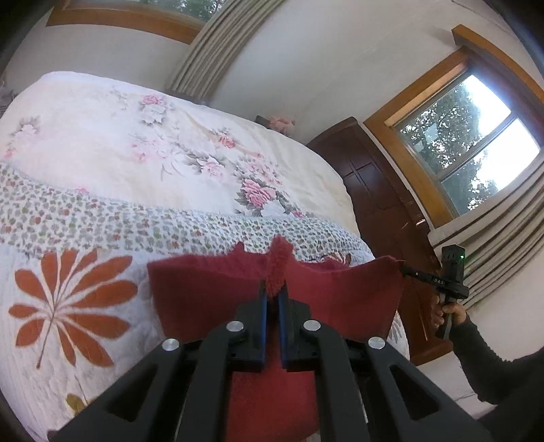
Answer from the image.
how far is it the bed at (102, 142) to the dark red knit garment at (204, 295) 66.1 cm
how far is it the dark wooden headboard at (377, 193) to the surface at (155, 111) 138.0 cm
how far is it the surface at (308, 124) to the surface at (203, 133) 135.8 cm
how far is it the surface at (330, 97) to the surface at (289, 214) 159.3 cm
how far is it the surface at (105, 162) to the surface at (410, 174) 167.0 cm
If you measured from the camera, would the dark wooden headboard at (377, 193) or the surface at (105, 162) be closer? the surface at (105, 162)
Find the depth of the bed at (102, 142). 48.4 cm
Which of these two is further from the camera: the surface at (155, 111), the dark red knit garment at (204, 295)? the surface at (155, 111)
